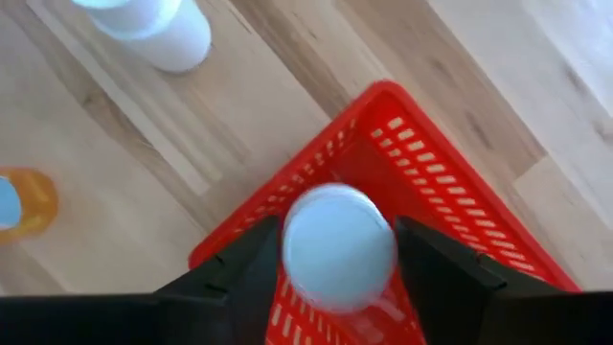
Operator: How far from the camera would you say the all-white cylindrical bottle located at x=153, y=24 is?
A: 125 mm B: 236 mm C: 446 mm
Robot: A: 125 mm
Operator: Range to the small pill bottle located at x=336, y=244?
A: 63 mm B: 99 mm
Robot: B: 99 mm
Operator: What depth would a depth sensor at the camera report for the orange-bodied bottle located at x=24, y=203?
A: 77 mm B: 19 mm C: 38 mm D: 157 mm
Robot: D: 157 mm
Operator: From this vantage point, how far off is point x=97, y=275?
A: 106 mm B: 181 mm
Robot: B: 181 mm
